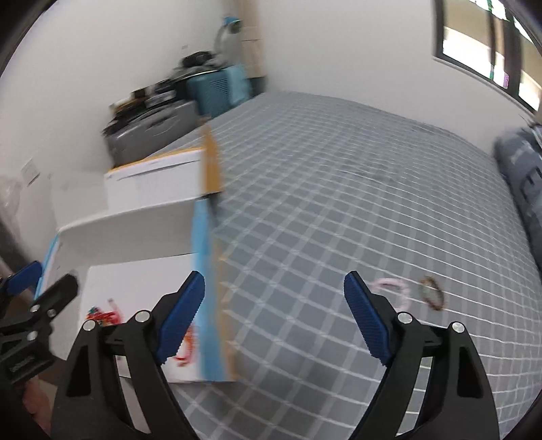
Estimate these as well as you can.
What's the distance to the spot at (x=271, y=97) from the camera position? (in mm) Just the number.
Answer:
1030
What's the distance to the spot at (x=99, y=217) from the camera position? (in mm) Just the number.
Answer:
252
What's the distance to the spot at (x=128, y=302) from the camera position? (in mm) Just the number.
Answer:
276
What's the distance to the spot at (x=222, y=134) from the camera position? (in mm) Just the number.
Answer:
772
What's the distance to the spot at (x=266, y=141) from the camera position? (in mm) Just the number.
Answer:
710
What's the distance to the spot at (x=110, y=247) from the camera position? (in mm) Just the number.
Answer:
297
